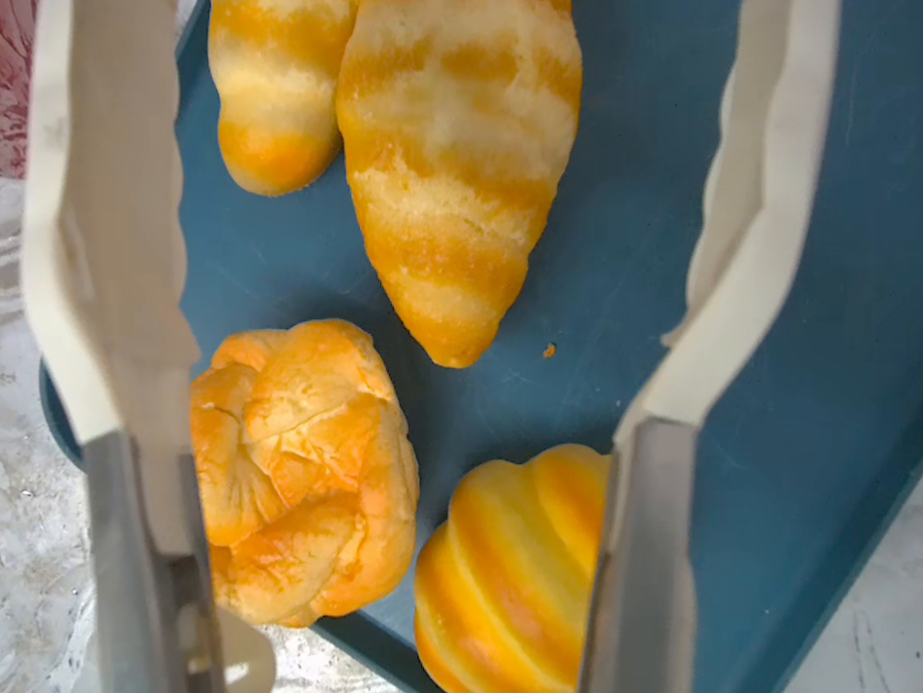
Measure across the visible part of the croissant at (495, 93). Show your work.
Actual size ≈ 6.5 cm
Edges: (348, 46), (576, 119)
Size in the image = √((576 − 348)² + (119 − 46)²) = 239 px
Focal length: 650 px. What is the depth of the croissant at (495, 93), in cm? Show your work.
Distance = focal length × actual size ÷ size in the image = 650 × 6.5 ÷ 239 = 17.7 cm
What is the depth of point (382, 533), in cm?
18.3
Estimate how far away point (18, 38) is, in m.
0.201
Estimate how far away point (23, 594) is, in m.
0.259
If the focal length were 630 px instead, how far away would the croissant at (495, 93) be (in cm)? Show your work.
Distance = focal length × actual size ÷ size in the image = 630 × 6.5 ÷ 239 = 17.1 cm
